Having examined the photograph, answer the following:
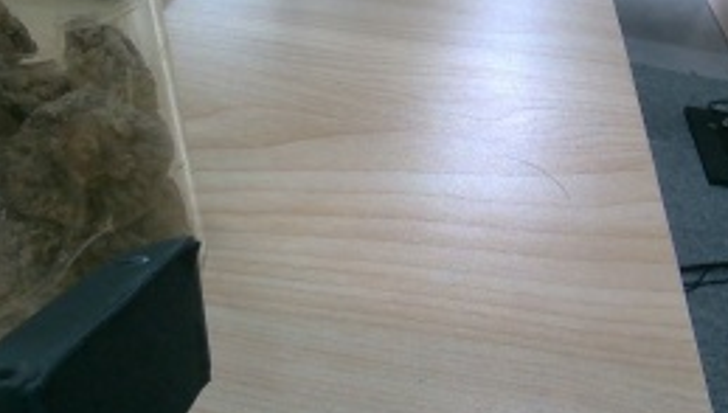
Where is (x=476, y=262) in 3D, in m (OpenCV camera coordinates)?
(0.031, 0.016, 0.166)

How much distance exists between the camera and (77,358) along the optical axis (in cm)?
6.5

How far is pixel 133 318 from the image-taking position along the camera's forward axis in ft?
0.248

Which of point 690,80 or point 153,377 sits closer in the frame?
point 153,377

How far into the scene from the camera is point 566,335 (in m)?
0.148

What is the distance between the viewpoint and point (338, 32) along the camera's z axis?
0.263m

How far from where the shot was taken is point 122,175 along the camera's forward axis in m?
0.124

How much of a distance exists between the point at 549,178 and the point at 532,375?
0.250ft

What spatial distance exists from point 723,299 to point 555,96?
1.006 meters

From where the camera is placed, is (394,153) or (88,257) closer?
(88,257)

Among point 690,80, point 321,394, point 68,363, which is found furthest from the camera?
point 690,80

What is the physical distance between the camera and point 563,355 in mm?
144

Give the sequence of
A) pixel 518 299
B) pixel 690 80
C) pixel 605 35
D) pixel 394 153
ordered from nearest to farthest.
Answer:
pixel 518 299 < pixel 394 153 < pixel 605 35 < pixel 690 80

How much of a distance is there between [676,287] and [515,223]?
0.048 m

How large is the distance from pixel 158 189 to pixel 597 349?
0.354 feet

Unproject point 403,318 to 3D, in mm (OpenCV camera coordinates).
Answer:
(10, 28, 152)

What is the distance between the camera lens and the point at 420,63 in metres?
0.246

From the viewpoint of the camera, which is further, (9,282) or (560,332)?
(560,332)

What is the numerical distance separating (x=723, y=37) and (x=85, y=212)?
7.061 feet

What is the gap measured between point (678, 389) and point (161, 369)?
117mm

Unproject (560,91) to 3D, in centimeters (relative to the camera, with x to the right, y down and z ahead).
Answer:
(7.8, -4.6, 23.5)

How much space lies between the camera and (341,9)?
10.94 inches

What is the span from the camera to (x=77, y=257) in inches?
4.92
